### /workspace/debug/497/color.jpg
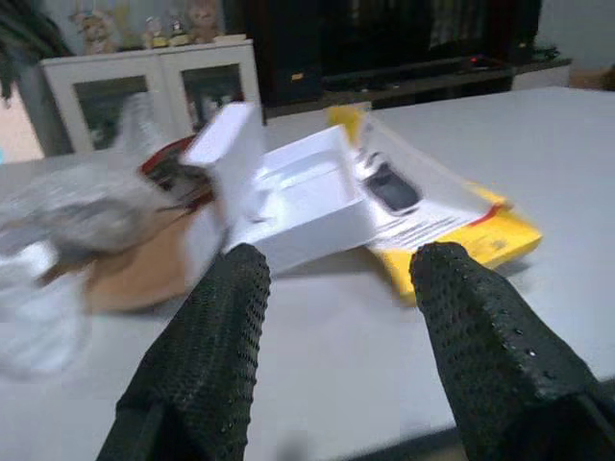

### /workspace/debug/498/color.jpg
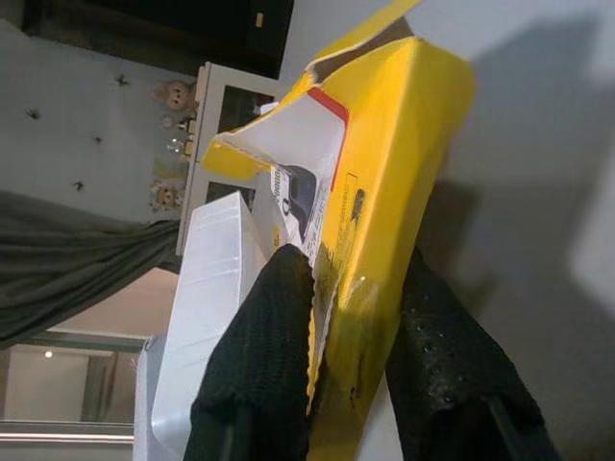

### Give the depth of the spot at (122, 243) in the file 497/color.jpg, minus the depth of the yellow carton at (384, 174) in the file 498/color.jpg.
23.3 centimeters

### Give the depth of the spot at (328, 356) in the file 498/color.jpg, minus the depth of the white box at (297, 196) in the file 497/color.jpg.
-26.1 centimeters

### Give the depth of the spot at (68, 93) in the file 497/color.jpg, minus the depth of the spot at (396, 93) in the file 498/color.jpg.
109.7 centimeters

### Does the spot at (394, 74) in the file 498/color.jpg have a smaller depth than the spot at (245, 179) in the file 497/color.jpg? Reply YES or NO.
YES

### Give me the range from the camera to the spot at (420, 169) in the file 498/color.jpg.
6.8 centimeters

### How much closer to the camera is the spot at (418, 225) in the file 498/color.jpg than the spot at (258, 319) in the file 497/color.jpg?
2.2 centimeters

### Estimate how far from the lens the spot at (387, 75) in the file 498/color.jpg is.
7.5 centimeters

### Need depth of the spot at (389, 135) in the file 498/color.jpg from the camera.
6.8 centimeters

